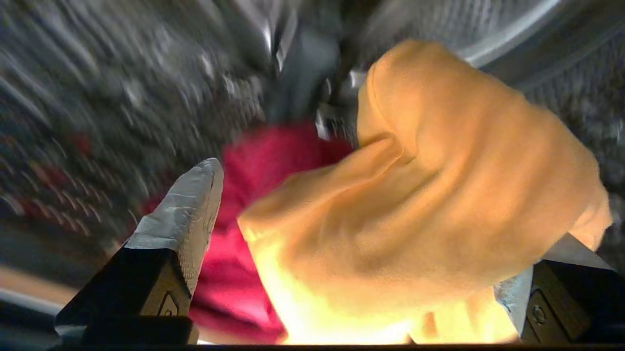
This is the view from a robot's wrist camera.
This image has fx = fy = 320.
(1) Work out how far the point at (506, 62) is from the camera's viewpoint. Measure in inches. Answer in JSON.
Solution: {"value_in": 16.0}
